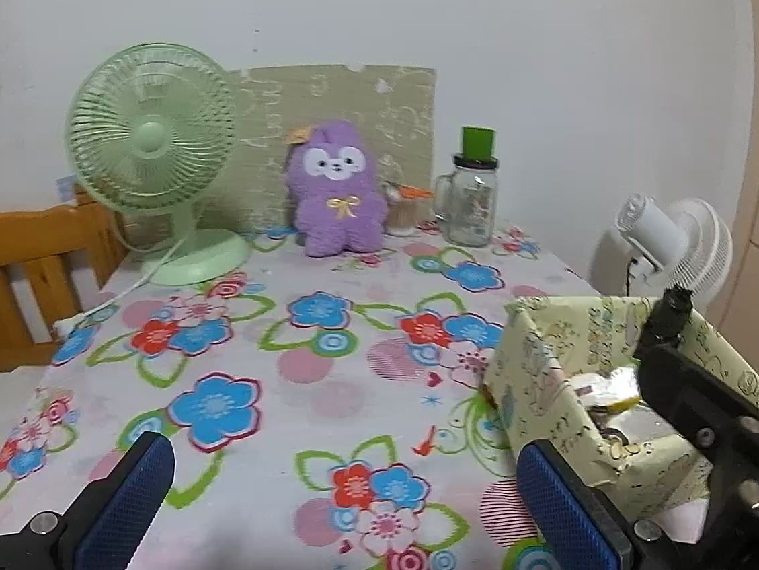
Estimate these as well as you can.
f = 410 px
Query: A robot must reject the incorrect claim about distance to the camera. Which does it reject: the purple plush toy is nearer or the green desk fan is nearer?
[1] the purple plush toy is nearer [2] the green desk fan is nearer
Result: 1
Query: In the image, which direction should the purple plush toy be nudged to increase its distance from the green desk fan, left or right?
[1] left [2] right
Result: 2
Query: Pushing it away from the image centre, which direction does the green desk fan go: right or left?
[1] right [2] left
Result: 2
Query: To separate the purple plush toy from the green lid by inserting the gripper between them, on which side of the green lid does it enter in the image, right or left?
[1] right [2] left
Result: 2
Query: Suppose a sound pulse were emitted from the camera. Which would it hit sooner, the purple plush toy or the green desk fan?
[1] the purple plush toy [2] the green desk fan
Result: 2
